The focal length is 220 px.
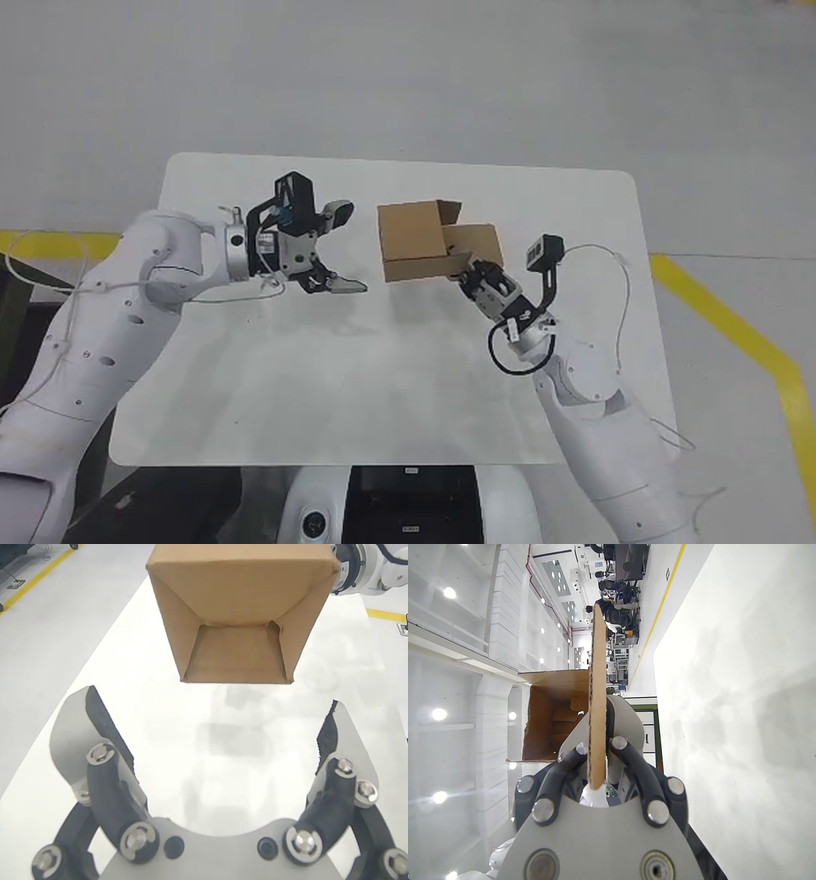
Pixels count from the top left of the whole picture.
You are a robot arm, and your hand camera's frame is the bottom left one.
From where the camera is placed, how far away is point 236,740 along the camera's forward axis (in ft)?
1.14

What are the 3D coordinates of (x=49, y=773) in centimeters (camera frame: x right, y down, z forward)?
(-22.2, 8.8, 33.3)

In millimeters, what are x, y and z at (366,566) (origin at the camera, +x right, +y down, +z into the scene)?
(184, -165, 212)

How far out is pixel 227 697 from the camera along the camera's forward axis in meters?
0.39

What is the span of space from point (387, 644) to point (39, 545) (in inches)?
127.44

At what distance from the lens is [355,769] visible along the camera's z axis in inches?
3.20

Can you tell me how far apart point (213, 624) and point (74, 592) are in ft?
6.47

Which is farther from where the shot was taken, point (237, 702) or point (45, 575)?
point (45, 575)

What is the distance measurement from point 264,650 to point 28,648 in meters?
1.66

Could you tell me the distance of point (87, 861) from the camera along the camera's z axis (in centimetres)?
7.5

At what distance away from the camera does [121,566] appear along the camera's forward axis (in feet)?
5.76

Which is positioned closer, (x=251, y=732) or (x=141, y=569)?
(x=251, y=732)

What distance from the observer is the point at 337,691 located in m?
0.39

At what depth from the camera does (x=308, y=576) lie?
0.262 ft

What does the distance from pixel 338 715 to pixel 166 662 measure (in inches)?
14.55

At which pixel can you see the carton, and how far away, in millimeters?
(236, 589), 91 millimeters

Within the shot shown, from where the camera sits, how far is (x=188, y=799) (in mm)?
309

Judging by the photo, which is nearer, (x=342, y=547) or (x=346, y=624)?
(x=342, y=547)
